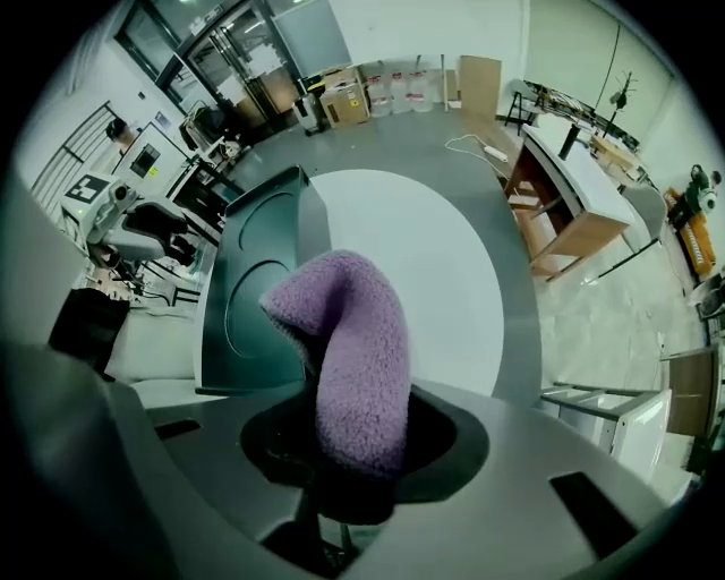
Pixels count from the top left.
Question: Depth-wise, the surface at 265,259 or the surface at 495,195: which comes first?
Answer: The surface at 265,259.

Question: Can you tell how far the surface at 468,254 is from the camera? Measure in centimeters. A rough figure will do. Say it as you would aloud.
Answer: Seventeen centimetres.

Question: how much deeper in the frame is the surface at 259,148 than the surface at 508,398
Measure in centimeters. A rough figure will do. Say it as you would aloud.
Answer: One hundred ninety centimetres.

Question: How much distance separates the camera from the surface at 414,288? Measure in centimeters. A rough figure will do. Say it as you would aloud.
Answer: Seventeen centimetres.

Question: Estimate how far from the lens the surface at 467,188 is. Measure in centimeters. A rough figure will do. Say it as you would aloud.
Answer: Ninety-six centimetres.

Question: Let me check the distance from the surface at 468,254 to the surface at 508,398. Measure in centimeters. A rough figure will do. Say it as you would aloud.
Answer: Eighty-two centimetres.

Question: Measure how far the surface at 467,188 and the surface at 414,288 are from each other. Measure in centimeters. A rough figure will do. Say it as you would aloud.
Answer: One hundred twenty-four centimetres.

